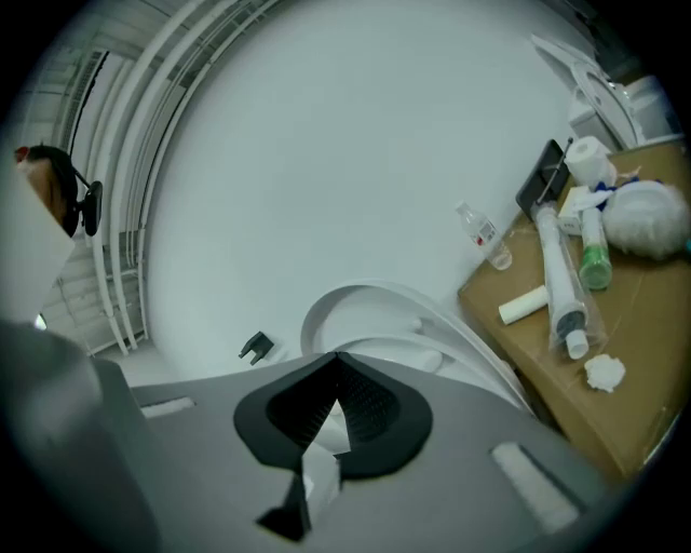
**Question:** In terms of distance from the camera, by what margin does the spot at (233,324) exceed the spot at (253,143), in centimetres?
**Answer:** 23.9

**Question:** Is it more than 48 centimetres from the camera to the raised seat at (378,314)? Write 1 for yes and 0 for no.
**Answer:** 0

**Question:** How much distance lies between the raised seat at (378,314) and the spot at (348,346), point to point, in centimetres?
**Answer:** 10.7

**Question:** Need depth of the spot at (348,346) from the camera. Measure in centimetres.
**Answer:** 34.2

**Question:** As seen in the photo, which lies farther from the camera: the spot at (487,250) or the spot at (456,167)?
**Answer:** spot at (456,167)

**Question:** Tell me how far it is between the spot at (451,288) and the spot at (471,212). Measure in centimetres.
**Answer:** 25.3

